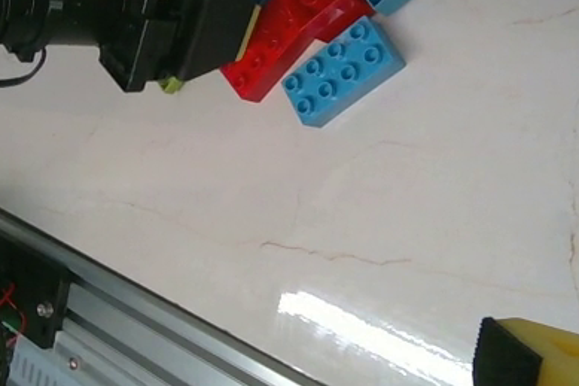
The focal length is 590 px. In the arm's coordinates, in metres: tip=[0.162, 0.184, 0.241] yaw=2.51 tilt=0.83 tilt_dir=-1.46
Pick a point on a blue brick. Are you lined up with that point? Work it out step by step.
Blue brick: at (362, 57)
Spot straight below the gripper: (526, 248)
Offset right in the picture ≈ -0.072 m
Offset up in the picture ≈ 0.098 m
Picture right, in the arm's axes = (cos(yaw), sin(yaw)) = (cos(2.51), sin(2.51)) = (-0.807, 0.590)
Picture up, in the arm's axes = (-sin(yaw), cos(yaw)) = (-0.590, -0.807)
Move = offset right * picture right + offset up * picture up = -0.072 * (-0.807, 0.590) + 0.098 * (-0.590, -0.807) = (0.000, -0.122) m
Goal = tip + move = (0.162, 0.184) + (0.000, -0.122) = (0.162, 0.062) m
Length of the move = sqrt(0.000^2 + (-0.122)^2) = 0.122 m
Lined up (within 0.02 m)? 0.122 >= 0.02, so no
